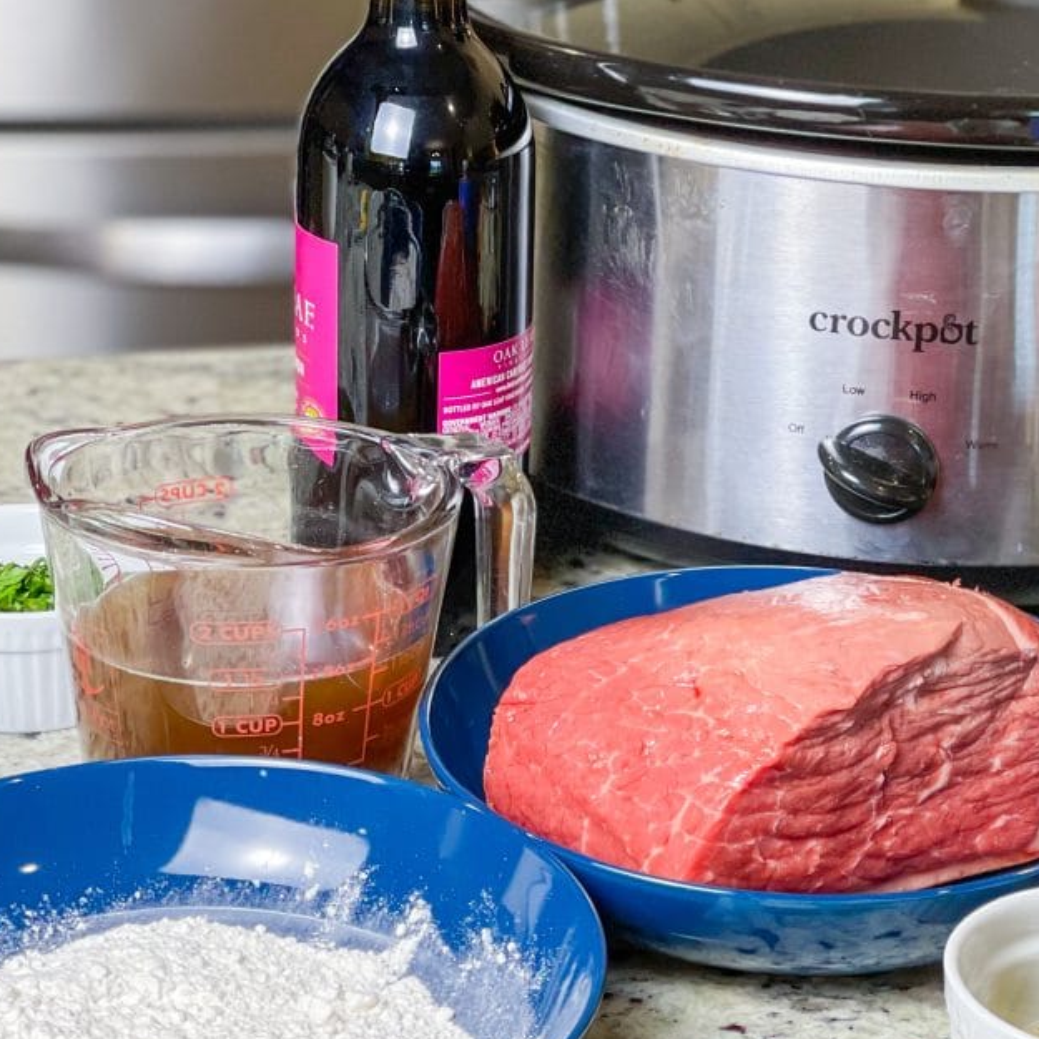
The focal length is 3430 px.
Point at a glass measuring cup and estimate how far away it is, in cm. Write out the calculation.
Position in the image: (265, 577)
Endpoints: (59, 597), (531, 554)
Size in pixels = √((531 − 59)² + (597 − 554)²) = 474 px
Actual size ≈ 14.2 cm
Depth = focal length × actual size ÷ size in pixels = 3430 × 14.2 ÷ 474 = 102.8 cm
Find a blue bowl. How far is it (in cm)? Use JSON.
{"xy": [715, 905], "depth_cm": 94.5}
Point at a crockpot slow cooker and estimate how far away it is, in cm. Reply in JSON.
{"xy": [945, 210], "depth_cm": 114.2}
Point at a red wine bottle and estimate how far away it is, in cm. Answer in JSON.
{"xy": [418, 195], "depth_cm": 109.9}
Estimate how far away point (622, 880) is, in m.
0.95
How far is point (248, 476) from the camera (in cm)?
109.0
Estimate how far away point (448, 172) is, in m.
1.10
